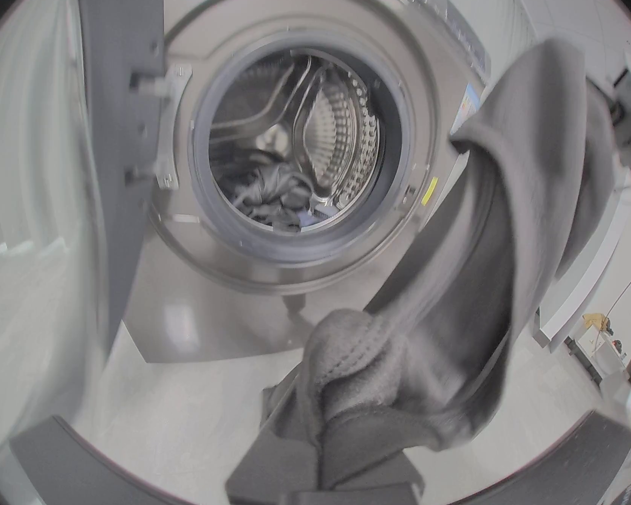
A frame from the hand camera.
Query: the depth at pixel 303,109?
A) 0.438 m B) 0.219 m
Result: A
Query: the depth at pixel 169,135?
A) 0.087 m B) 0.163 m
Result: B
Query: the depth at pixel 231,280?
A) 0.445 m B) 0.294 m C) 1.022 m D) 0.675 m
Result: B
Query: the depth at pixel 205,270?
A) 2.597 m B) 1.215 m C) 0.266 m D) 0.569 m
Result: C
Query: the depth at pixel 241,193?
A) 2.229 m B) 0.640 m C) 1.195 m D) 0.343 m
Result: D
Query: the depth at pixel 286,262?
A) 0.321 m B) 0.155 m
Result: A
